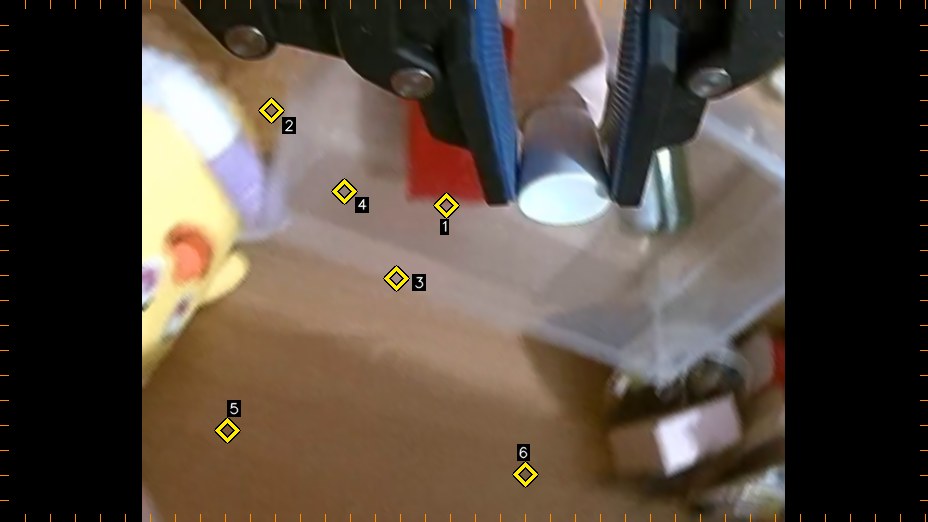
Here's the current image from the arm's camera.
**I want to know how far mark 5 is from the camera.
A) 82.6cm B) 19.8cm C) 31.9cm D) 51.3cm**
C

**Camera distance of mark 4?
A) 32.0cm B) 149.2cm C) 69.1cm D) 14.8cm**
A

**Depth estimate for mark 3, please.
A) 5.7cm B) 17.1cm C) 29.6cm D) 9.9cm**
C

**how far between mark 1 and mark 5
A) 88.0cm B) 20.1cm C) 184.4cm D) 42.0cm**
B

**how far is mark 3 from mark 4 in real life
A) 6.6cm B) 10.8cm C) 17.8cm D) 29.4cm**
A

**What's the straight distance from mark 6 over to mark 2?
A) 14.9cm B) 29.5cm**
B

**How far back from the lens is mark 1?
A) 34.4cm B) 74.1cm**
A

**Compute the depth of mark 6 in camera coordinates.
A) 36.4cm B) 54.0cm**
A

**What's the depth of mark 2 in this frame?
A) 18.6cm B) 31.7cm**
B

